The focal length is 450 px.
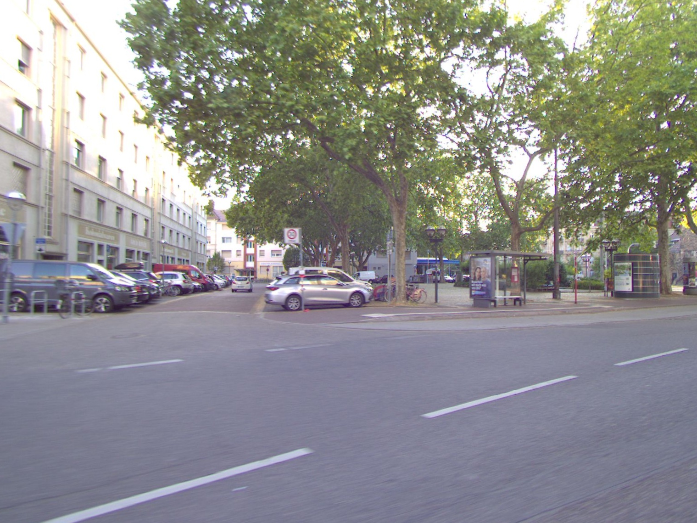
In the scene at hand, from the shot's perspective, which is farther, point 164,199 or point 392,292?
point 164,199

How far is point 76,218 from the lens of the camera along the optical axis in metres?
29.5

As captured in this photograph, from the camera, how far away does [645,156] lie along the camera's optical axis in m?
26.5

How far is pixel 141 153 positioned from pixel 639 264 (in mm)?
42130

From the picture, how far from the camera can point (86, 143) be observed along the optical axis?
30947 mm

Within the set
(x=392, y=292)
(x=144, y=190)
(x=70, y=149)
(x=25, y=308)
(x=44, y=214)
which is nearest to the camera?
(x=25, y=308)

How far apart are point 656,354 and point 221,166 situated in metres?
28.0

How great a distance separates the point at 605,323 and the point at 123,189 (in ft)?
122

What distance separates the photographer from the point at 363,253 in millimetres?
79523

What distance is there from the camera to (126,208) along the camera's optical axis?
3912 cm

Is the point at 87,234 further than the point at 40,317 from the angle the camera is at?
Yes

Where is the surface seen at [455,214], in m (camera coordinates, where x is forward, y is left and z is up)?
(76.92, -18.43, 7.79)

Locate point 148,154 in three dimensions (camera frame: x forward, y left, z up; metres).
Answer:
(45.89, 20.05, 10.31)

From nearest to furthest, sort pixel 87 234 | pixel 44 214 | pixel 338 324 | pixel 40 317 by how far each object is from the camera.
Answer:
pixel 338 324 → pixel 40 317 → pixel 44 214 → pixel 87 234

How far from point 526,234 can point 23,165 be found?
224 ft

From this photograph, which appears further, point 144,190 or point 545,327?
point 144,190

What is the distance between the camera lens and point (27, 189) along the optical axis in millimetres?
23756

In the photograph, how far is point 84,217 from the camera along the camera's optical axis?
30678 mm

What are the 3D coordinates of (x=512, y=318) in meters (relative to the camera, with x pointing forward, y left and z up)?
(13.97, -5.14, -1.71)

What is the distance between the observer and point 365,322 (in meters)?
12.3

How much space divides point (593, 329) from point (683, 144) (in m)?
11.6

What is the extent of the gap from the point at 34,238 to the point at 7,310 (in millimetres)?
10079

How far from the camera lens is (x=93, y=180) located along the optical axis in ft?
106
